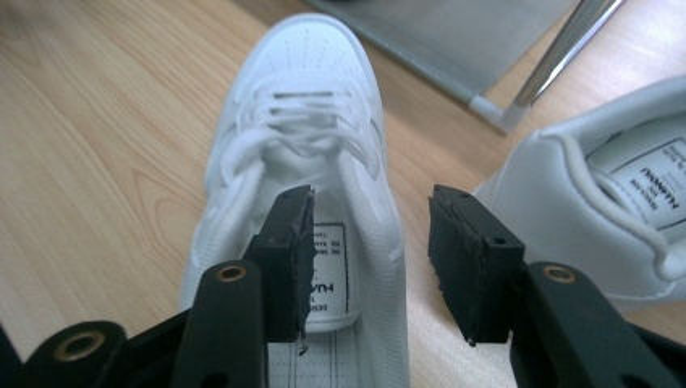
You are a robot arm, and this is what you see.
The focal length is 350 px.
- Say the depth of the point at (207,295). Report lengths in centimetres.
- Roughly 6.2 cm
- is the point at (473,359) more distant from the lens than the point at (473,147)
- No
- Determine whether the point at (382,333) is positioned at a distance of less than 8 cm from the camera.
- No
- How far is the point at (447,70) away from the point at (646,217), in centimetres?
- Roughly 16.7 cm
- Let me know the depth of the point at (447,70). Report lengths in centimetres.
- Roughly 27.5 cm
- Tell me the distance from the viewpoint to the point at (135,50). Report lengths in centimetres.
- Roughly 28.3 cm
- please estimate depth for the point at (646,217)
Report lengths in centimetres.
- Roughly 16.2 cm
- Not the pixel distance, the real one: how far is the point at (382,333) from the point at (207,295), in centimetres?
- Roughly 8.2 cm
